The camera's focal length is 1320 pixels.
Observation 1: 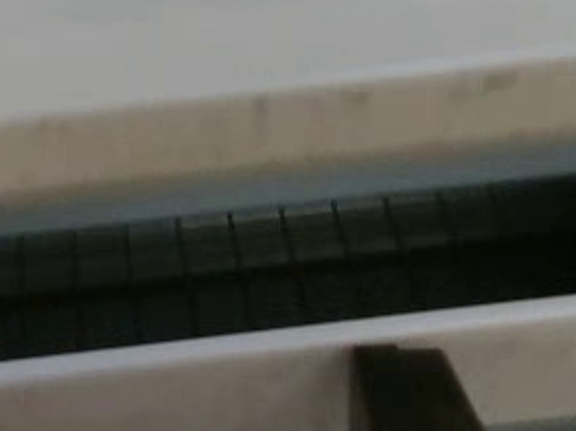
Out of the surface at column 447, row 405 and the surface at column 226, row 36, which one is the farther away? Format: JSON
{"estimate": "surface at column 226, row 36"}
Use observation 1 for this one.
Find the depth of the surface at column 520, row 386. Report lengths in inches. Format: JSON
{"estimate_in": 8.2}
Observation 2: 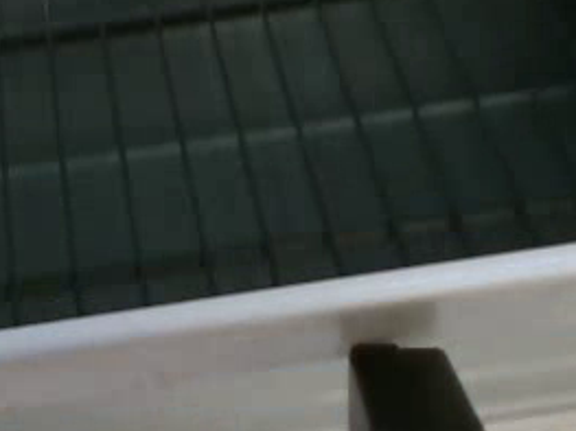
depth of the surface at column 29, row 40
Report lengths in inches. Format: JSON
{"estimate_in": 20.4}
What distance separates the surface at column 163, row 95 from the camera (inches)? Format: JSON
{"estimate_in": 19.6}
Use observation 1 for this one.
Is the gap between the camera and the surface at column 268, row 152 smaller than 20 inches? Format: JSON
{"estimate": true}
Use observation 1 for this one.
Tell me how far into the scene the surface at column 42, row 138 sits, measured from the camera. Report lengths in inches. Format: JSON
{"estimate_in": 8.6}
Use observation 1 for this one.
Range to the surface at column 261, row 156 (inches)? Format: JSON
{"estimate_in": 8.9}
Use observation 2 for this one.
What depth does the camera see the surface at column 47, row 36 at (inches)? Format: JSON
{"estimate_in": 20.4}
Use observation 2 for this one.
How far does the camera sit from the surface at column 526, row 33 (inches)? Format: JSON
{"estimate_in": 20.1}
